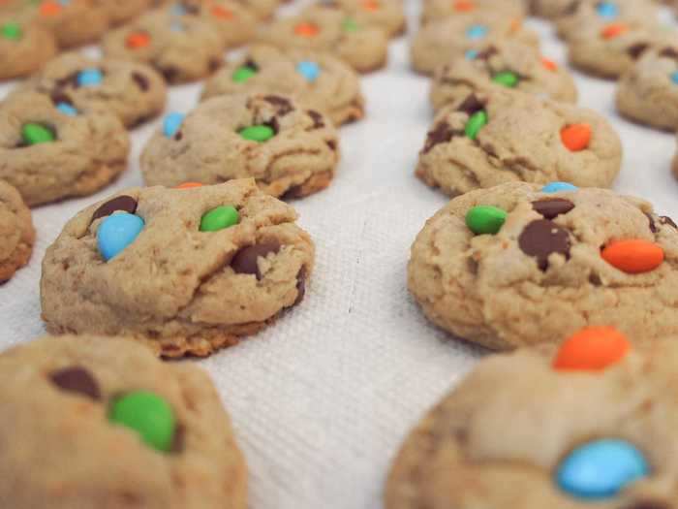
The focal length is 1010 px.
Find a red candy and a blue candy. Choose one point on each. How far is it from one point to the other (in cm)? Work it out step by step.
Red candy: pixel (592, 350), depth ~ 17.1 cm
Blue candy: pixel (600, 469), depth ~ 15.5 cm
Difference across the image ~ 1.7 cm
Depth difference = 17.1 - 15.5 = 1.6 cm
Total distance = sqrt(difference across the image**2 + depth difference**2) = sqrt(1.7**2 + 1.6**2) = 2.3 cm
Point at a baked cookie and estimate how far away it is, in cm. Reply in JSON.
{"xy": [176, 267], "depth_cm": 20.9}
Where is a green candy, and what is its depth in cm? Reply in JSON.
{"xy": [145, 418], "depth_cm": 16.6}
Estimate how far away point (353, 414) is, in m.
0.198
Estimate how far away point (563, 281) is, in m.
0.202
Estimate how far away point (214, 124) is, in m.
0.268
